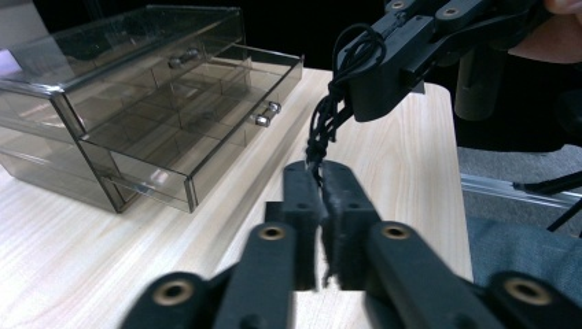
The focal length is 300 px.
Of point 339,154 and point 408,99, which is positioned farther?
point 408,99

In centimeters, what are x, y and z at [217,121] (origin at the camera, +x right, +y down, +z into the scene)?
(-8.5, -5.0, 35.0)

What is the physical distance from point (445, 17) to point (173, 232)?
0.715 ft

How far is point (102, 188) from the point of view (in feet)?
0.715

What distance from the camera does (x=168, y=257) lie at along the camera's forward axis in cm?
21.1

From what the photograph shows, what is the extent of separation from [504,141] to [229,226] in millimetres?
1147

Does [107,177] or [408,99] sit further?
[408,99]

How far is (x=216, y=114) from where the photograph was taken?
0.338 meters

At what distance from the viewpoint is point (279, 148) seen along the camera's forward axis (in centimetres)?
31.2

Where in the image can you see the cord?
(327,119)

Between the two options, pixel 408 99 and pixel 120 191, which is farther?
pixel 408 99

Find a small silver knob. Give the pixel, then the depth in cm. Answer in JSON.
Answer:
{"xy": [265, 114], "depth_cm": 27.3}

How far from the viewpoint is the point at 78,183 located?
23.0cm

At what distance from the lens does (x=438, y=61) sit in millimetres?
101

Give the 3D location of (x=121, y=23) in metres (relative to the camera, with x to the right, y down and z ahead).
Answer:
(-0.172, -0.144, 0.302)

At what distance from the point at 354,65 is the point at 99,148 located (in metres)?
0.187

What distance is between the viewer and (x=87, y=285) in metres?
0.194

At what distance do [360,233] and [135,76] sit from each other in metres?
0.218

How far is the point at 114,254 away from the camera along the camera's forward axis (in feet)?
0.699
